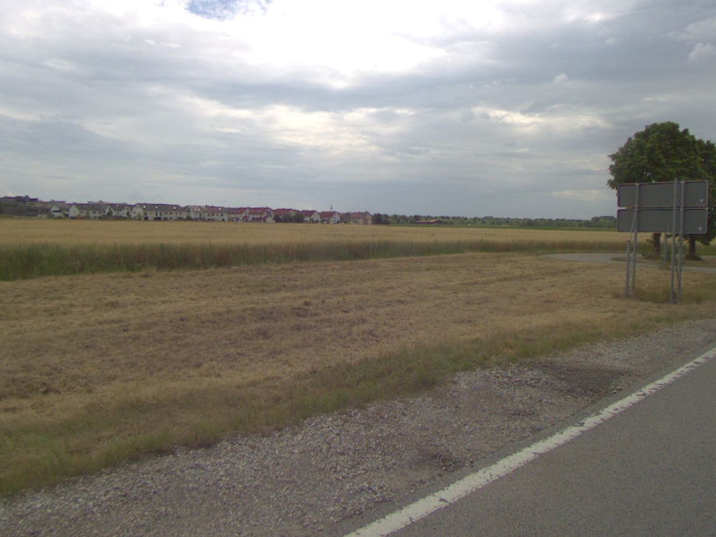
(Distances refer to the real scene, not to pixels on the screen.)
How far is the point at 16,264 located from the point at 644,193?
17.1 m

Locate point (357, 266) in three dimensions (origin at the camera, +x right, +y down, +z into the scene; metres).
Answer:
(-0.07, -0.09, 22.57)

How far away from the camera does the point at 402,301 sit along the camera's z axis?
1314 centimetres

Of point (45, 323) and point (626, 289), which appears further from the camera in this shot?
point (626, 289)

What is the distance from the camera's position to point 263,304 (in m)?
11.7

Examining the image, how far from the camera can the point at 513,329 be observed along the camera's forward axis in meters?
9.44

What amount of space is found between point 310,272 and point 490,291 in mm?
6549

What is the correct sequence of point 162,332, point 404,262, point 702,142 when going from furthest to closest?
point 702,142
point 404,262
point 162,332

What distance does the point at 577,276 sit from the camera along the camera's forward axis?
2162 cm

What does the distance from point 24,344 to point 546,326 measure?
7810 millimetres

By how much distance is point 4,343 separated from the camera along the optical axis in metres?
7.33

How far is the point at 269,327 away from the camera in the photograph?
8743mm

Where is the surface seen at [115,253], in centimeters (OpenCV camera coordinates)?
(-789, -47, 1843)

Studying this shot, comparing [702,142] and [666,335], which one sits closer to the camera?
[666,335]

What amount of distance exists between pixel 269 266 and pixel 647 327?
45.6ft

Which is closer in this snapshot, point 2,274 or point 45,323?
point 45,323

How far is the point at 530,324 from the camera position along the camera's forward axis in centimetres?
1004

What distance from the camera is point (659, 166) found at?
35.6 metres

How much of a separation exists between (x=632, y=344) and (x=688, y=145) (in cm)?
3392

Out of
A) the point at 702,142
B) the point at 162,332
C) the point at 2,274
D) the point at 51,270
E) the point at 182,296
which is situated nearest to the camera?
the point at 162,332

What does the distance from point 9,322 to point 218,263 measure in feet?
42.4

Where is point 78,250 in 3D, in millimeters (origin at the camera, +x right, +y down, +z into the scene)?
(-8745, -530, 17689)

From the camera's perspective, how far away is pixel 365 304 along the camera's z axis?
489 inches
